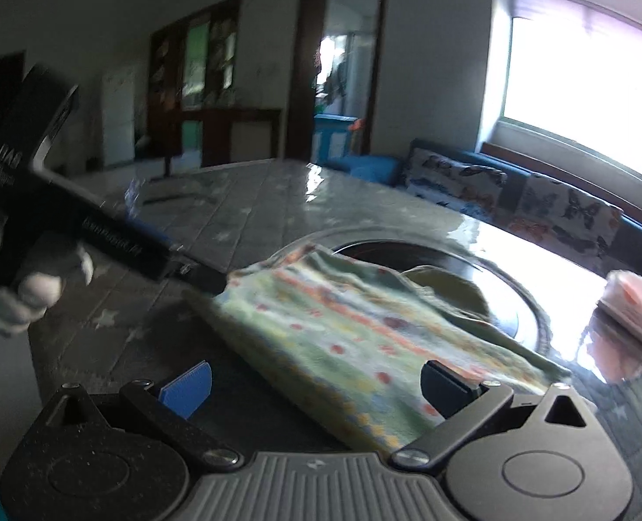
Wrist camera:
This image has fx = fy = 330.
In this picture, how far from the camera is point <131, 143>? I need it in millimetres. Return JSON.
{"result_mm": 3807}
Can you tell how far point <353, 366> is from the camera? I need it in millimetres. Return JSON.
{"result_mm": 190}
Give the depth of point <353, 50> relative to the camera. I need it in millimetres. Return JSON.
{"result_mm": 3717}
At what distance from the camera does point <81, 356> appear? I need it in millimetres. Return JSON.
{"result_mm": 189}
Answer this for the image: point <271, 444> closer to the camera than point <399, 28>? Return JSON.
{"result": true}
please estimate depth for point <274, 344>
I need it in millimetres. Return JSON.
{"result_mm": 199}
